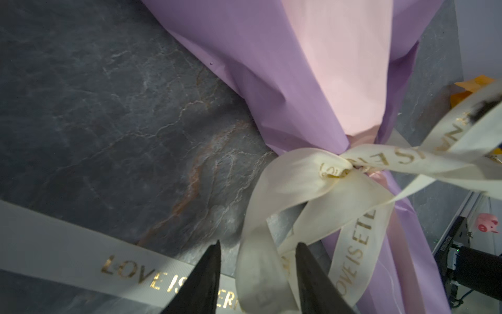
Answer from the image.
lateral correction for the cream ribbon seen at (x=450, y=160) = right 96 mm
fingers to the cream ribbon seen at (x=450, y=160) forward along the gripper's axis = 13 mm
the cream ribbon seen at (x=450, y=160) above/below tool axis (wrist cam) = up 47 mm
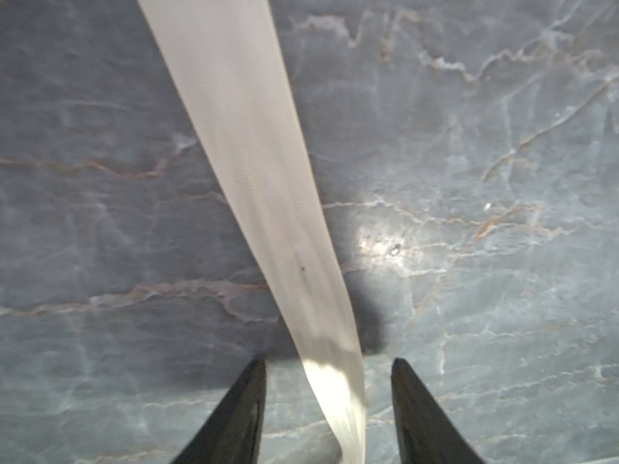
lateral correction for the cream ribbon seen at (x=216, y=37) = left 22 mm
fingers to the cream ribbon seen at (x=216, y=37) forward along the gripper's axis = 7 mm
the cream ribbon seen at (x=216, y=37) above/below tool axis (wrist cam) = up 97 mm
